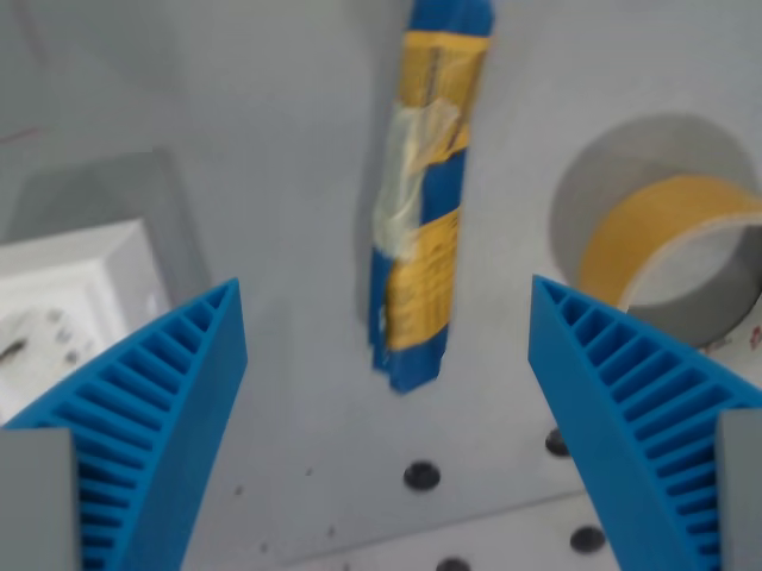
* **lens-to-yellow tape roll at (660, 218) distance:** 27.2 centimetres
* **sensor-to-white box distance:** 26.2 centimetres
